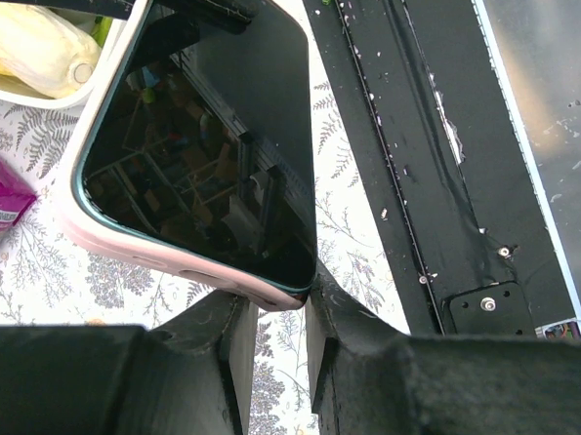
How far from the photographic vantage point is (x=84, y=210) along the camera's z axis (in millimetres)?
80

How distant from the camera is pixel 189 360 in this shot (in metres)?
0.044

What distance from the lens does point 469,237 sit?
380mm

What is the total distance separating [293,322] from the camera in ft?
1.356

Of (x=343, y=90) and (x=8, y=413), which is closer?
(x=8, y=413)

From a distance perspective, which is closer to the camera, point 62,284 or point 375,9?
point 375,9

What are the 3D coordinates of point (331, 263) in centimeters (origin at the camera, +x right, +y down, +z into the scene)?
(4.3, 4.9, 40.4)

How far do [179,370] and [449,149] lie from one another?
386mm

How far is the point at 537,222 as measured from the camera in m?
0.370

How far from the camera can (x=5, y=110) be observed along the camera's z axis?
17.86 inches

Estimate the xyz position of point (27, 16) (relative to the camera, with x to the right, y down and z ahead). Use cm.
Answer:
(-24.4, -18.8, 34.7)

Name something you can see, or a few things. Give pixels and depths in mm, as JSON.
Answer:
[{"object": "black plate", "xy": [440, 175], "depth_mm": 383}, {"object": "sticker", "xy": [569, 327], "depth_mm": 371}, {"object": "phone", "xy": [207, 145], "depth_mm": 112}]

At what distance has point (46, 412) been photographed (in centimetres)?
2.9

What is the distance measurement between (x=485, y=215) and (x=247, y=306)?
0.349 m

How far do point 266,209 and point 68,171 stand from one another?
5.4 cm

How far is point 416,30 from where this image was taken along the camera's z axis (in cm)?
37.8

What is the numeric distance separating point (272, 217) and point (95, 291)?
0.411m

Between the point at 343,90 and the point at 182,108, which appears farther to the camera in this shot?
the point at 343,90
